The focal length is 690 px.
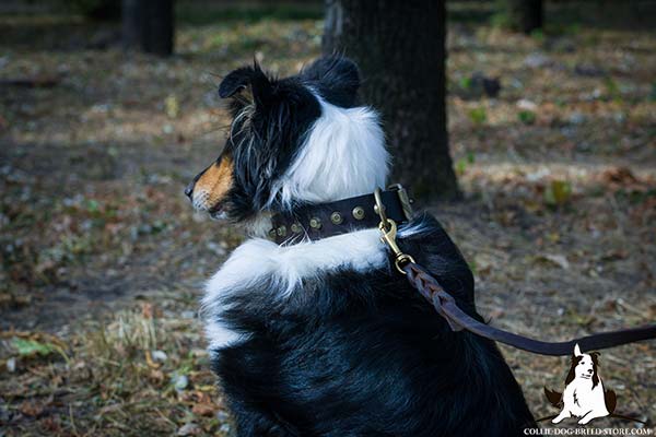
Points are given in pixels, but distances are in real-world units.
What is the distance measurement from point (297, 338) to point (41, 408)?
175 centimetres

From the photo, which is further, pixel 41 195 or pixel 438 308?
pixel 41 195

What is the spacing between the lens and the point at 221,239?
5.30 metres

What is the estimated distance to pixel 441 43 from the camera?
5125 millimetres

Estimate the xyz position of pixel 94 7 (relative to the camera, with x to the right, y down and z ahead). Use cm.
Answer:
(-553, -501, 1636)

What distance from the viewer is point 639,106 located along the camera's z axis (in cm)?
866

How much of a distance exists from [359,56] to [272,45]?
8.26 meters

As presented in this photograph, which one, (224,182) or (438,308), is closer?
(438,308)

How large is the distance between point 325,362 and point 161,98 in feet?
27.5

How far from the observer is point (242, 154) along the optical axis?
2.55 meters

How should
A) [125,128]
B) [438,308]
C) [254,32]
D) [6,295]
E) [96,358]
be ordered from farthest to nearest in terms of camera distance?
1. [254,32]
2. [125,128]
3. [6,295]
4. [96,358]
5. [438,308]

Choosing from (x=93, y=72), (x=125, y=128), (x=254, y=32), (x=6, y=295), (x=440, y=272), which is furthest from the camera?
(x=254, y=32)

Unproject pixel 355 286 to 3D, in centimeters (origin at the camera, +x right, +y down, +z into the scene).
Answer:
(9, 23, 229)

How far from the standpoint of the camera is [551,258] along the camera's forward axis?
4.96 meters

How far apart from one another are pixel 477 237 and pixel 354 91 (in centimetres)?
263

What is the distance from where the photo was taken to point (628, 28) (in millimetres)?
14766

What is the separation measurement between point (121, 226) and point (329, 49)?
222cm

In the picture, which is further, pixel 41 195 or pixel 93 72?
pixel 93 72

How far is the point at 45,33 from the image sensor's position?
15078 mm

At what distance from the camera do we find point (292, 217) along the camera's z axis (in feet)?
8.28

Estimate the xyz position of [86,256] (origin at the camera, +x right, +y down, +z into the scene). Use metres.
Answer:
(-1.81, 0.28, 5.17)

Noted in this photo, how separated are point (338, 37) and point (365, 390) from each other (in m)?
3.26

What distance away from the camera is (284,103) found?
2436 mm
